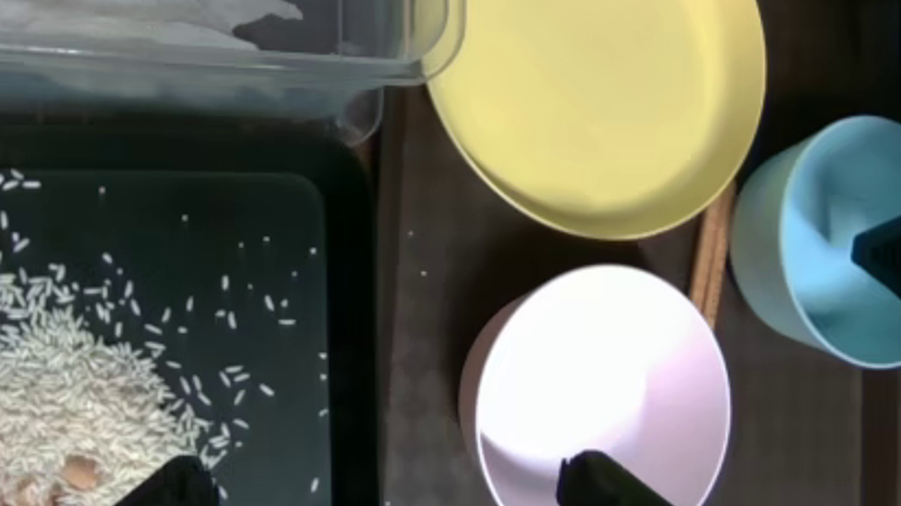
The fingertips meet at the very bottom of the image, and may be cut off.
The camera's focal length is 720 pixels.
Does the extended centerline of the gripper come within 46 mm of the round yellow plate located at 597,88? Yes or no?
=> no
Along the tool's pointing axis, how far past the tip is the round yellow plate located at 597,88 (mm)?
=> Close to 275 mm.
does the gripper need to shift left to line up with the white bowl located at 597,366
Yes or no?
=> no
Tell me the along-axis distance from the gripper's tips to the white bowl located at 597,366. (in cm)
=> 20.5 cm.
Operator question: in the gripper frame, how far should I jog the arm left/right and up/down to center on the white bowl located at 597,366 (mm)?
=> It's 103 mm right and 130 mm down in the gripper's frame.
